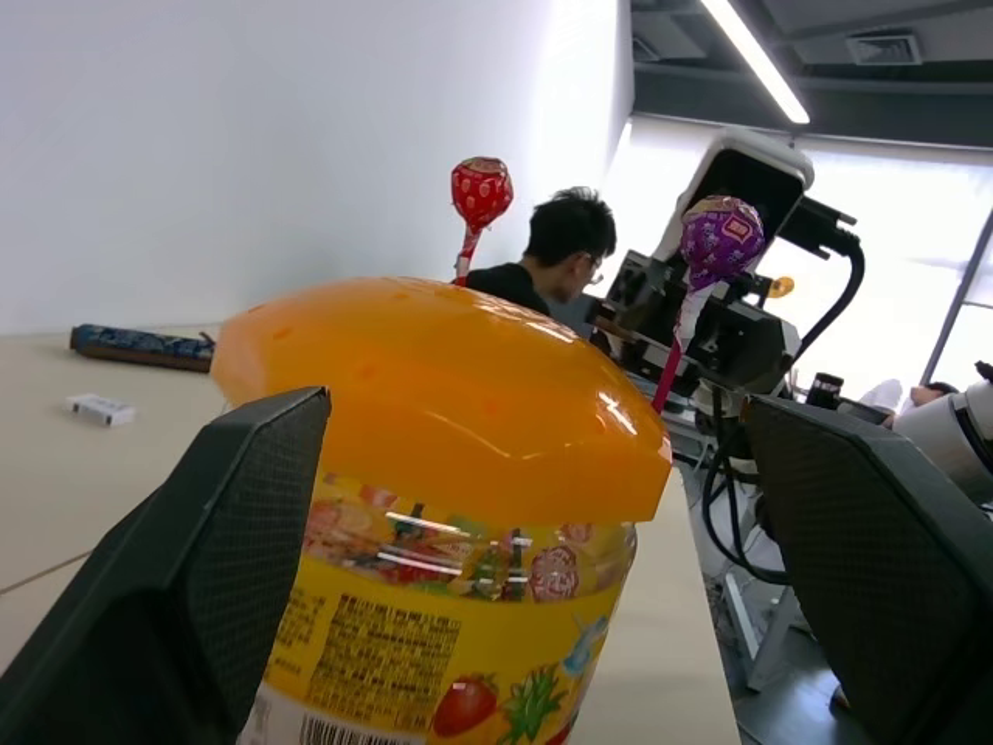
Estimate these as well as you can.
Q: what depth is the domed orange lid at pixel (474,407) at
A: 14.1 centimeters
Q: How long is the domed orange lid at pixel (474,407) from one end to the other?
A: 13.2 centimeters
